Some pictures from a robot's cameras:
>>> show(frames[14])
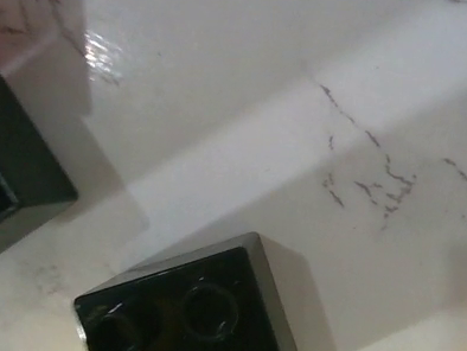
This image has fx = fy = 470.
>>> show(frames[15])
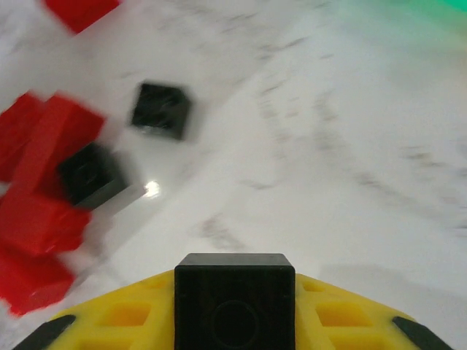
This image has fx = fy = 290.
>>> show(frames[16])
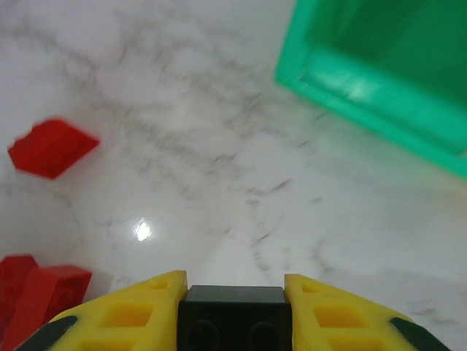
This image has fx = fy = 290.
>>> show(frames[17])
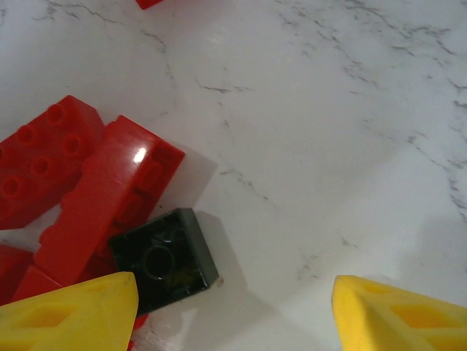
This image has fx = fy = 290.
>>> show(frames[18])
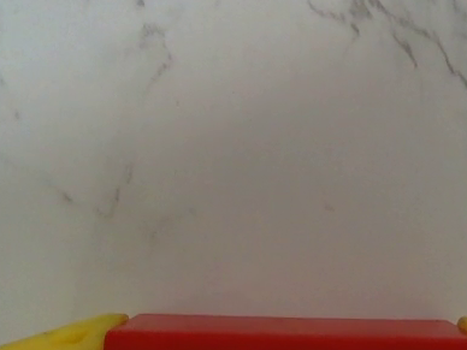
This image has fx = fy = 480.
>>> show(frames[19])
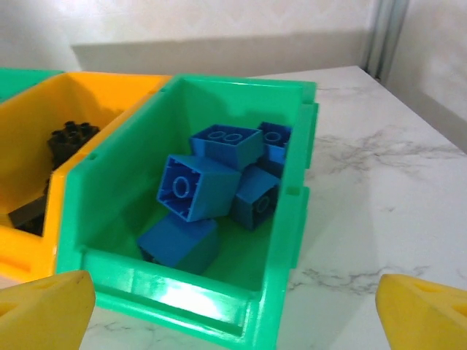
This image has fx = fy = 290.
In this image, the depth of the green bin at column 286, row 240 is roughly 12.6 centimetres.
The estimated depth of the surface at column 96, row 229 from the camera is 16.6 centimetres.
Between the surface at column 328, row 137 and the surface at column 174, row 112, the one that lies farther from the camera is the surface at column 328, row 137.
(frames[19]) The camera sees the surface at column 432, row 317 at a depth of 6.8 centimetres.
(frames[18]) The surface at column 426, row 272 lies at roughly 9.5 centimetres from the camera.
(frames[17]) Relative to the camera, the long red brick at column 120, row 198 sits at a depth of 10.3 centimetres.
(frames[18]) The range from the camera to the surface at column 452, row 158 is 9.7 centimetres.
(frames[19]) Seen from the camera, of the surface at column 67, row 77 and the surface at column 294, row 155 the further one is the surface at column 67, row 77.
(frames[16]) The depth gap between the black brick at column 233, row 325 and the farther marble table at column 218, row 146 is 12.5 centimetres.
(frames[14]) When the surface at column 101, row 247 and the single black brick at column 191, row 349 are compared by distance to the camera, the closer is the single black brick at column 191, row 349.
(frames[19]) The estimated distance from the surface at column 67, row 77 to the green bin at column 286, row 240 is 26.2 centimetres.
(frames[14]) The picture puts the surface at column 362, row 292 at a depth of 9.0 centimetres.
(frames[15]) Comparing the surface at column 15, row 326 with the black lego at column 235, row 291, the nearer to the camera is the black lego at column 235, row 291.
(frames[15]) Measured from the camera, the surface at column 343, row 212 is 16.6 centimetres away.
